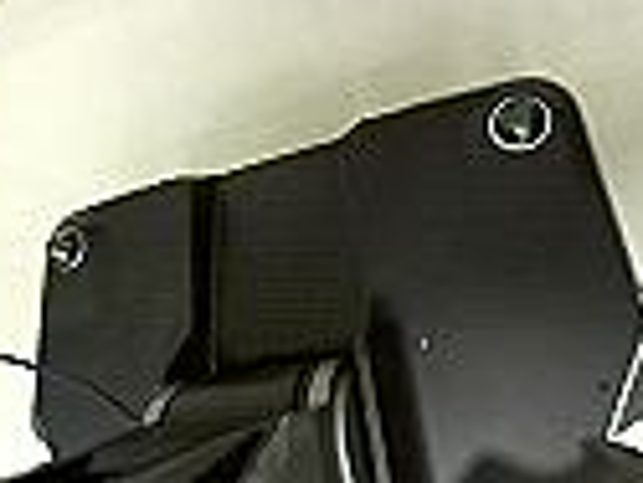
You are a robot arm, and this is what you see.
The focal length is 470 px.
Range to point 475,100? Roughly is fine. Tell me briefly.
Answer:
Seen from the camera, point 475,100 lies at a depth of 0.43 m.
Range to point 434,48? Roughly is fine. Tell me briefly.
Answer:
Seen from the camera, point 434,48 lies at a depth of 0.74 m.
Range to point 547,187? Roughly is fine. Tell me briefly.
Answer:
Seen from the camera, point 547,187 lies at a depth of 0.39 m.
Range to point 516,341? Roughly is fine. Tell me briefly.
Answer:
Seen from the camera, point 516,341 lies at a depth of 0.38 m.
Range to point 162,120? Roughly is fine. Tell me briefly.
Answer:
Seen from the camera, point 162,120 lies at a depth of 0.93 m.
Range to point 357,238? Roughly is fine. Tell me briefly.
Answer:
Seen from the camera, point 357,238 lies at a depth of 0.44 m.
